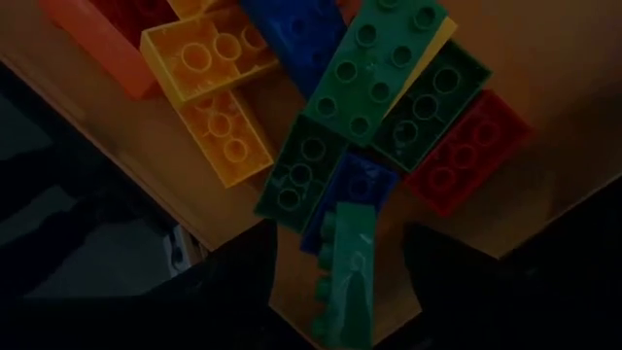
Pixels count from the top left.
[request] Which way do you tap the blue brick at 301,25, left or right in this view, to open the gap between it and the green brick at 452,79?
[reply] left
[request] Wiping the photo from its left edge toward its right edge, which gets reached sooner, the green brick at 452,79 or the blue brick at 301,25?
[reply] the blue brick
